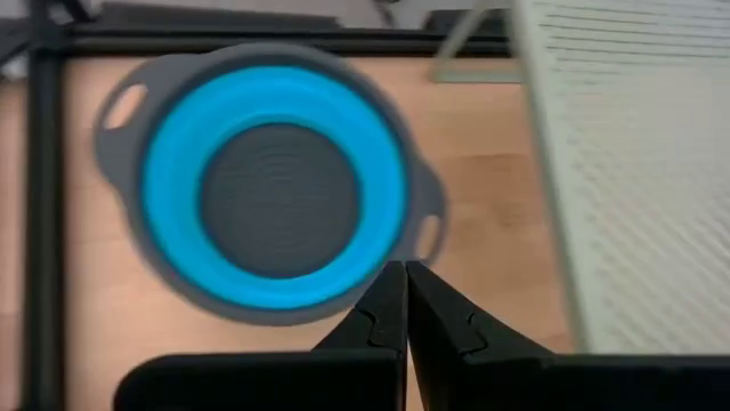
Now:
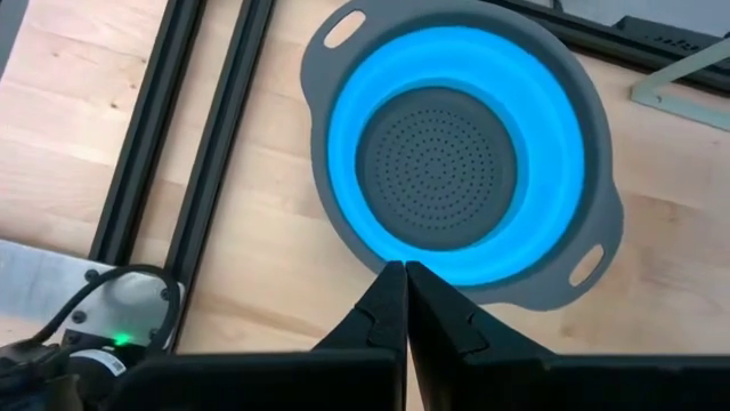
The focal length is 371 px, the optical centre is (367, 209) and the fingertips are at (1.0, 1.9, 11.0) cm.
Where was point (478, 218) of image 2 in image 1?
[340, 227]
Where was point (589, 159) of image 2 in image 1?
[397, 145]
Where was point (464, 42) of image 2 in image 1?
[252, 82]
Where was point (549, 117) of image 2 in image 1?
[355, 119]
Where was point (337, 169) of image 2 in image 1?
[174, 238]
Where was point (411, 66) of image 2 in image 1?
[218, 117]
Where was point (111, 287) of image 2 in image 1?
out of view
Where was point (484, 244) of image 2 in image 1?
[350, 249]
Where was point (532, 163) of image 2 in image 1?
[361, 163]
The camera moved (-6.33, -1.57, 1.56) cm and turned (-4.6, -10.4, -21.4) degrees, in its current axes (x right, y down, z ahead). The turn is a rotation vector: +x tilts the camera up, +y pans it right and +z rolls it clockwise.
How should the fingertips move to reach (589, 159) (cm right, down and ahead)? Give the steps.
In image 1: (397, 145)
Lens distortion: small
With the camera's turn undone = (397, 145) rotated by (4.6, 10.4, 21.4) degrees = (495, 141)
Parallax in x = 495 - 589 = -94 px
Pixels from centre = 495 - 367 = 128 px
Depth = (focal length × move right - pixels from centre × move ahead) / parallax = (371 × (-6.33) - 128 × 1.56) / (-94) = (-2348.43 - 199.68) / (-94) = -2548.11 / (-94) = 27.1 cm
Right of the camera ≈ 16.4 cm
Down from the camera ≈ -3.7 cm
From the fingertips = (right, down, depth) - fingertips = (16.4, -3.7, 27.1) - (1.0, 1.9, 11.0) = (15.4, -5.6, 16.1) cm
Between the fingers? no
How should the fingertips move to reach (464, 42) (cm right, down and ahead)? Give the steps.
In image 1: (252, 82)
Lens distortion: small
With the camera's turn undone = (252, 82) rotated by (4.6, 10.4, 21.4) degrees = (378, 31)
Parallax in x = 378 - 464 = -86 px
Pixels from centre = 378 - 367 = 11 px
Depth = (focal length × move right - pixels from centre × move ahead) / parallax = (371 × (-6.33) - 11 × 1.56) / (-86) = (-2348.43 - 17.16) / (-86) = -2365.59 / (-86) = 27.5 cm
Right of the camera = (x - centre x) × depth / focal length = (464 - 367) × 27.5 / 371 = 7.2 cm
Down from the camera = (y - centre y) × depth / focal length = (42 - 209) × 27.5 / 371 = -12.4 cm
From the fingertips = (right, down, depth) - fingertips = (7.2, -12.4, 27.5) - (1.0, 1.9, 11.0) = (6.2, -14.3, 16.5) cm
Between the fingers? no
